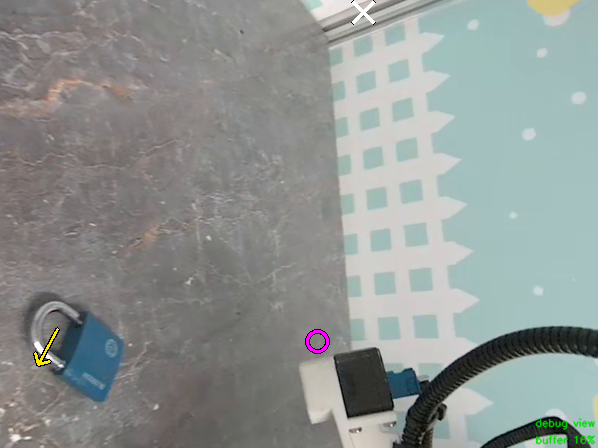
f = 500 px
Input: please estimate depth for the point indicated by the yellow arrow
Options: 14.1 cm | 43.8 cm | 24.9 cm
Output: 24.9 cm
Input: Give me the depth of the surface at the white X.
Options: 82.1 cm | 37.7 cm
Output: 82.1 cm
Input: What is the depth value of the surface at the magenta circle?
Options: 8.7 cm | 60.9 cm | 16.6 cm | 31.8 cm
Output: 60.9 cm
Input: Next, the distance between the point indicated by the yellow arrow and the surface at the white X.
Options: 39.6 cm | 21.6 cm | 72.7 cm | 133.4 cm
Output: 72.7 cm
